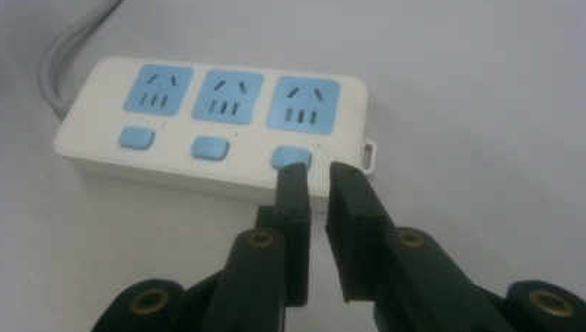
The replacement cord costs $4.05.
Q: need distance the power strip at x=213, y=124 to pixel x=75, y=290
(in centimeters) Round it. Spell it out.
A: twelve centimetres
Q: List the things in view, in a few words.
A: power strip, grey cord, black gripper, pale surface
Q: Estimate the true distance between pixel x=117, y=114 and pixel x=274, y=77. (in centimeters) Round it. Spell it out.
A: nine centimetres
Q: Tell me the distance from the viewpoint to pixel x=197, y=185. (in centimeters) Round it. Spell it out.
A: seventeen centimetres
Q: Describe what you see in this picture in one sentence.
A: A white power strip with three blue outlets and three blue switches lies on a pale surface, with my black gripper fingers in front of it.
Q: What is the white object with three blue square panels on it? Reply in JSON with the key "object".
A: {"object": "power strip"}
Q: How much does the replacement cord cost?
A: The replacement cord costs $4.05.
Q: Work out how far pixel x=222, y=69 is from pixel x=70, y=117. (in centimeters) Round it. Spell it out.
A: nine centimetres
